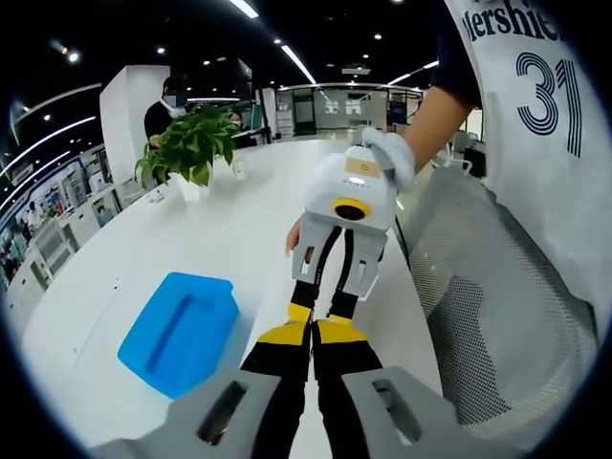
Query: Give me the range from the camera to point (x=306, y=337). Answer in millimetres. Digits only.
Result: 99
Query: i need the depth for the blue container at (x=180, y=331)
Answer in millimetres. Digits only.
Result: 218
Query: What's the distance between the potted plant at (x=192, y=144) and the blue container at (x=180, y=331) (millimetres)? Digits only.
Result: 487
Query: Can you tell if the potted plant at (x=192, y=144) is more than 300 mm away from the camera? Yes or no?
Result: yes
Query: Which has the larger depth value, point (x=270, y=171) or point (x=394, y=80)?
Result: point (x=394, y=80)
